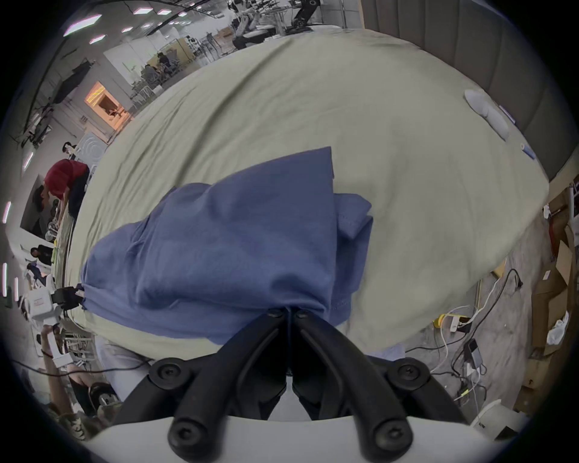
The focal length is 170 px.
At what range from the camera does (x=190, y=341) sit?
0.428ft

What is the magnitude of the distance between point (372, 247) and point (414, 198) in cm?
6.4

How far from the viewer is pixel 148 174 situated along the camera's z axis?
0.778 ft

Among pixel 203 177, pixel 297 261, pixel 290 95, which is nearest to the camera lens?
pixel 297 261

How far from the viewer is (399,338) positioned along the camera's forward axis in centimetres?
10.1

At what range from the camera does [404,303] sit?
10.1 centimetres

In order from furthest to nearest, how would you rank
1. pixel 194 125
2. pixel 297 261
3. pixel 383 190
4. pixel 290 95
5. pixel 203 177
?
1. pixel 194 125
2. pixel 290 95
3. pixel 203 177
4. pixel 383 190
5. pixel 297 261

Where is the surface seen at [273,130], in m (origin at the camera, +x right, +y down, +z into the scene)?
(-0.020, -0.128, 0.190)

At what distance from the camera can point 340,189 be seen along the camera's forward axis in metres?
0.144

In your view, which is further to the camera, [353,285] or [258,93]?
[258,93]

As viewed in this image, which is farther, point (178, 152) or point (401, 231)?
point (178, 152)

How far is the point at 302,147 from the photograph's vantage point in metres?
0.170

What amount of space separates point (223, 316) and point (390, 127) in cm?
25.8

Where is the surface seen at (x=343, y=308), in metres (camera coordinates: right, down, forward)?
(0.038, 0.054, 0.109)

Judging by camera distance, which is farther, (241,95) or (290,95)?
(241,95)

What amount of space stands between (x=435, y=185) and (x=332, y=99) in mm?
178

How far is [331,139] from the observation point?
0.166 m

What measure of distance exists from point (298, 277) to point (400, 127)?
0.675ft

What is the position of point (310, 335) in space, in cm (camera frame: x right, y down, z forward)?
(1.0, 4.8, 6.9)

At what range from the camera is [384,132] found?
0.506ft

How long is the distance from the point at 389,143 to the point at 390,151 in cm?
1.3

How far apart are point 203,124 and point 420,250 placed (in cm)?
35.4

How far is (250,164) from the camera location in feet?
0.584
